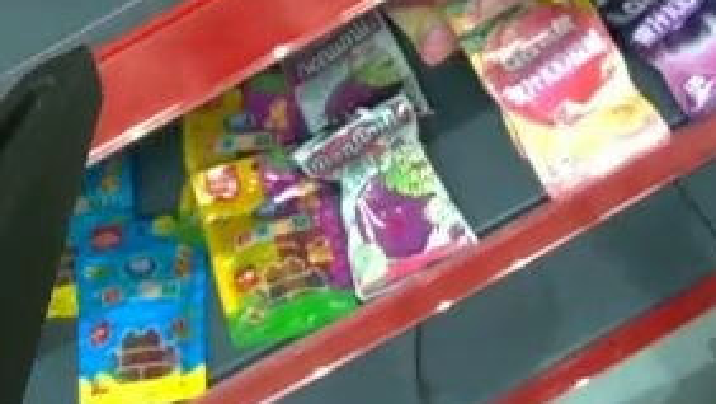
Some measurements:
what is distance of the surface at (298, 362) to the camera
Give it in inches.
27.7 inches.
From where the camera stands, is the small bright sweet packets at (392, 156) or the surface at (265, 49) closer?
The surface at (265, 49).
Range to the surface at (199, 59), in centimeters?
32.5 centimeters.
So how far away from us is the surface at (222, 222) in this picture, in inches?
28.6 inches.
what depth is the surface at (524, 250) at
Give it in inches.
27.7 inches.
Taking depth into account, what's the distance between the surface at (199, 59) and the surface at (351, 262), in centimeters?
38.8 centimeters.
